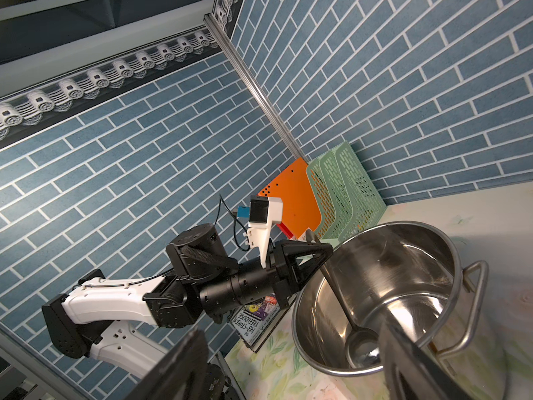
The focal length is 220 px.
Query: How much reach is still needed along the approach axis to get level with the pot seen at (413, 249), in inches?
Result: The pot seen at (413, 249) is 10.6 inches ahead.
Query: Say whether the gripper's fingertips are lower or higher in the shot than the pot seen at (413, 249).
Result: In the shot, the gripper's fingertips appear lower than the pot seen at (413, 249).
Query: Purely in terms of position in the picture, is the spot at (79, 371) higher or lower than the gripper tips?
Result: The spot at (79, 371) is lower in the picture.
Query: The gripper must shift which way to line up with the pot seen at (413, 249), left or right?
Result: The pot seen at (413, 249)? right.
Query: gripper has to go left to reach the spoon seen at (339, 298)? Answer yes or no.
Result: No.
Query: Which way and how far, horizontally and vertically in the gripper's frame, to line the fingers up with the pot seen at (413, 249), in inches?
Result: The in-plane displacement from the gripper axis to the pot seen at (413, 249) amounts to 8.8 inches to the right and 6.1 inches down.
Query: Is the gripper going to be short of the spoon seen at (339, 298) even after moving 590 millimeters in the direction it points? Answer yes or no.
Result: No.
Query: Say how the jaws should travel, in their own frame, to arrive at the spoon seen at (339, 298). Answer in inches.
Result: Go 3.8 inches to the right, 9.7 inches down and 9.8 inches forward.
